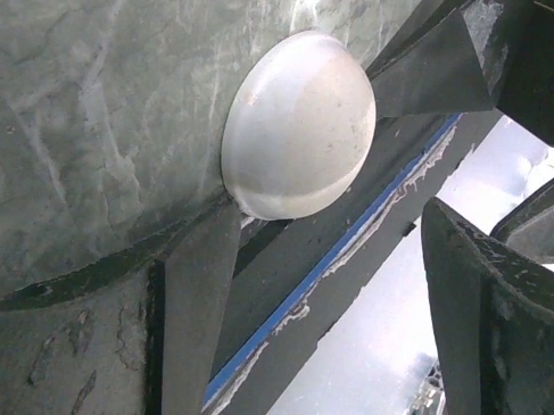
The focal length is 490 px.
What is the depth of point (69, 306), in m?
0.07
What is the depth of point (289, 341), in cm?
21.3
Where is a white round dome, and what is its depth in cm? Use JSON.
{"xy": [298, 135], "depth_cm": 14.3}
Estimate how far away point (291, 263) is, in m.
0.20
